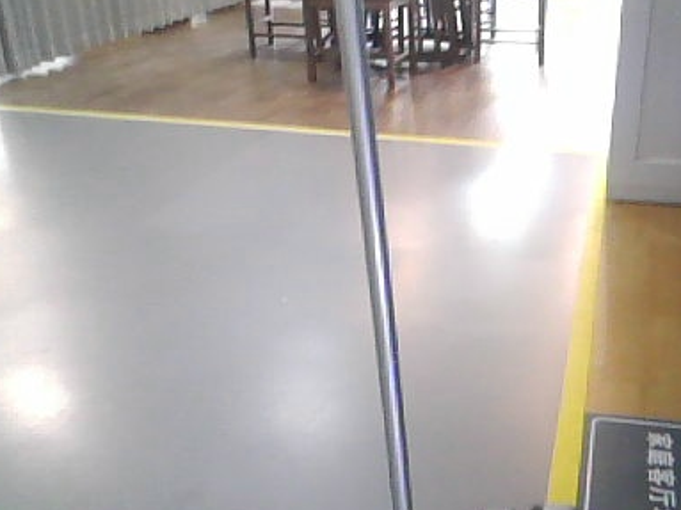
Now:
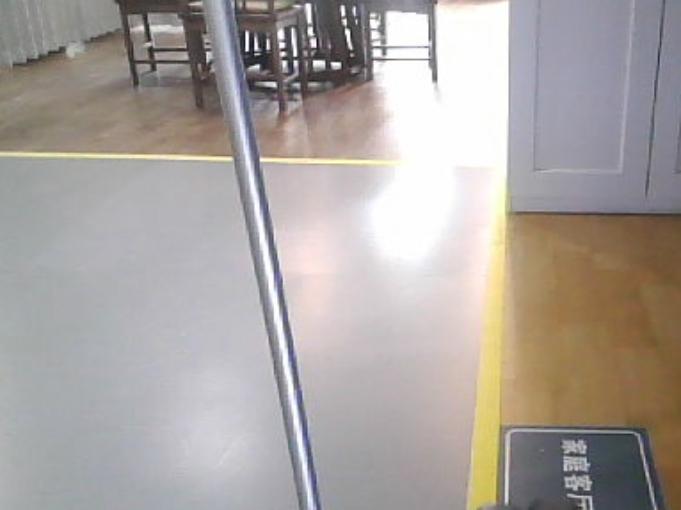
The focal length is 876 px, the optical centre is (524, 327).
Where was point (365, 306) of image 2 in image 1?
[459, 285]
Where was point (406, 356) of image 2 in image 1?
[496, 337]
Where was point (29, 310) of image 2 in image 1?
[144, 266]
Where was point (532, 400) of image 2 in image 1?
[619, 390]
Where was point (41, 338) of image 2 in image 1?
[154, 294]
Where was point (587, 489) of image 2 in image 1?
[670, 484]
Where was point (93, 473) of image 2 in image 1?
[195, 426]
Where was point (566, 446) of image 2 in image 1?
[651, 439]
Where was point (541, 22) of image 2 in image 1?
[655, 9]
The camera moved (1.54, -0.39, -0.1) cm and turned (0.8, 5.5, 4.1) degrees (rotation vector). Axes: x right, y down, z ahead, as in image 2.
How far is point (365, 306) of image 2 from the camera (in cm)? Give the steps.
In image 1: (459, 285)
Lens distortion: small
Corrected for the turn = (459, 285) rotated by (-0.8, -5.5, -4.1) degrees = (371, 305)
Shift in x = 371 - 365 = 6 px, too small to triangulate
Estimated depth ≈ 242.8 cm
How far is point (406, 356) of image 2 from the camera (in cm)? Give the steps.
In image 1: (496, 337)
Lens distortion: small
Corrected for the turn = (496, 337) rotated by (-0.8, -5.5, -4.1) degrees = (413, 354)
Shift in x = 413 - 406 = 7 px, too small to triangulate
Estimated depth ≈ 216.3 cm
